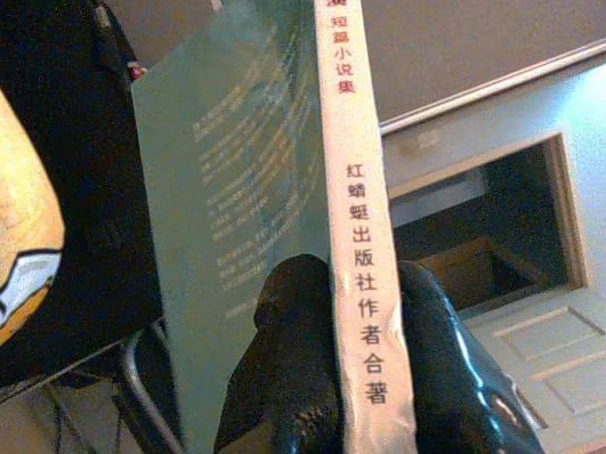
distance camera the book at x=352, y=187 I'd estimate 71 mm.
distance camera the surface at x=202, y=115 I'd estimate 181 mm.
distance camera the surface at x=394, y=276 I'd estimate 66 mm.
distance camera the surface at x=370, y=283 I'd estimate 66 mm.
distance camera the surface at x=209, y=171 I'd estimate 174 mm.
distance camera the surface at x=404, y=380 I'd estimate 60 mm.
